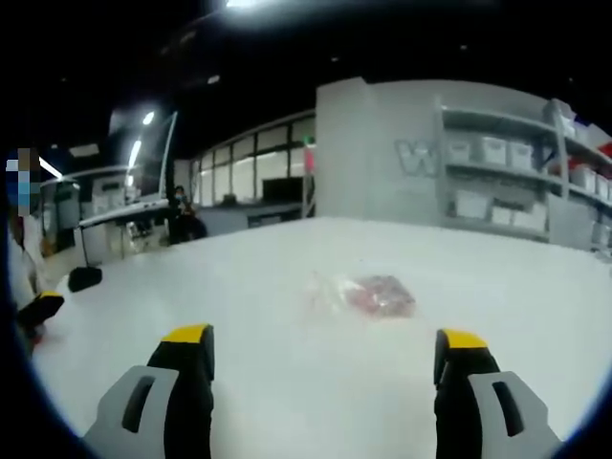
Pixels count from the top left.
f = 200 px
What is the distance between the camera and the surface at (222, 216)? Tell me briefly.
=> The depth of the surface at (222, 216) is 2.24 metres.
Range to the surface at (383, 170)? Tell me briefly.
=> Measured from the camera, the surface at (383, 170) is 2.41 metres away.
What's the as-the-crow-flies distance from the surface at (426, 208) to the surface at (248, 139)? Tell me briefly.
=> A string stretched from the surface at (426, 208) to the surface at (248, 139) would measure 3.95 metres.
